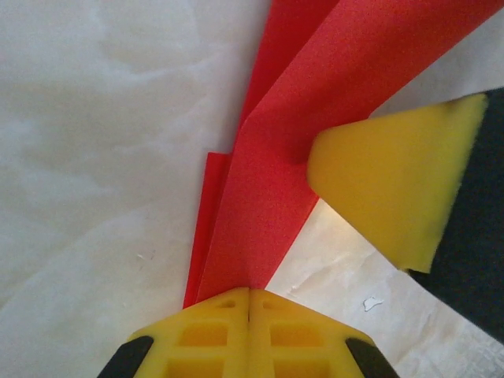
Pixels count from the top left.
gripper to the red paper at (372, 45): go left or go right? Answer: right
Does the small white fleck at (372, 301) lie on the left-hand or right-hand side of the gripper? Answer: right
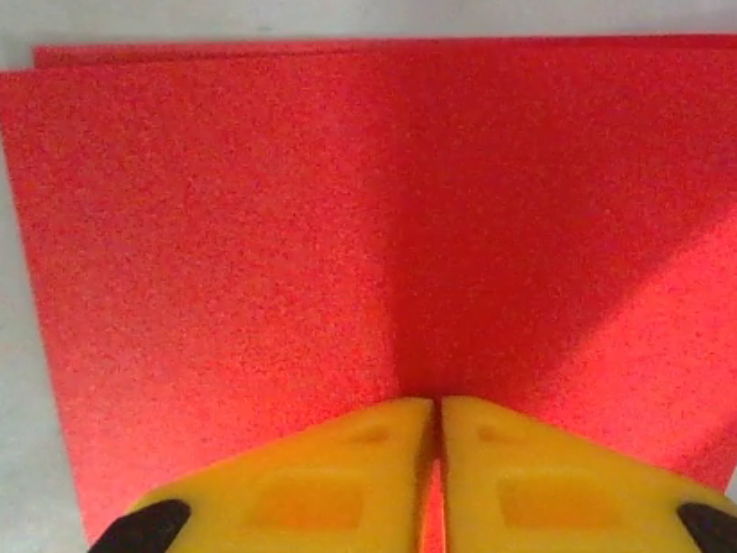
gripper to the red paper at (575, 229): go left or go right? Answer: right
